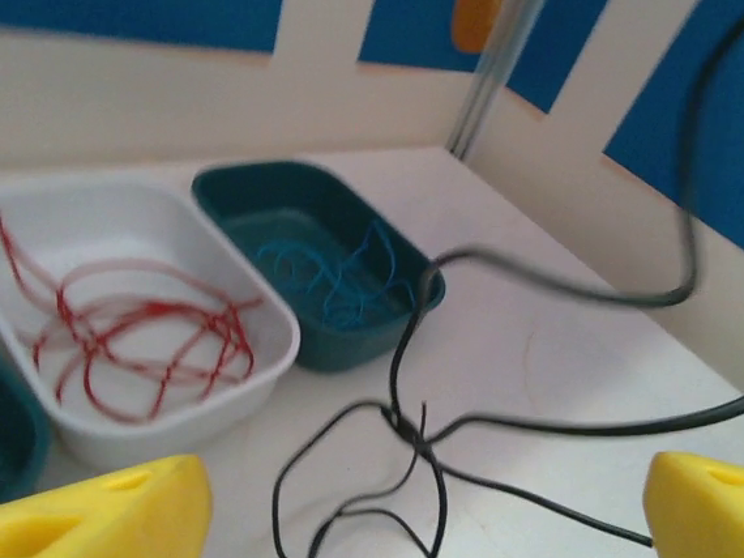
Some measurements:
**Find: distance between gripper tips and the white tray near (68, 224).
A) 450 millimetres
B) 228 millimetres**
A) 450 millimetres

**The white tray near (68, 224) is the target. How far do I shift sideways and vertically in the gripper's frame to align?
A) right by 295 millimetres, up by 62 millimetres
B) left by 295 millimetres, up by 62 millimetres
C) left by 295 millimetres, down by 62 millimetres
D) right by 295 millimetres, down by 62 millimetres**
C) left by 295 millimetres, down by 62 millimetres

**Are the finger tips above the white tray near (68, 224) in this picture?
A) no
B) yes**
A) no

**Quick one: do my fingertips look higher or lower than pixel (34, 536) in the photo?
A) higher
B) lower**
A) higher

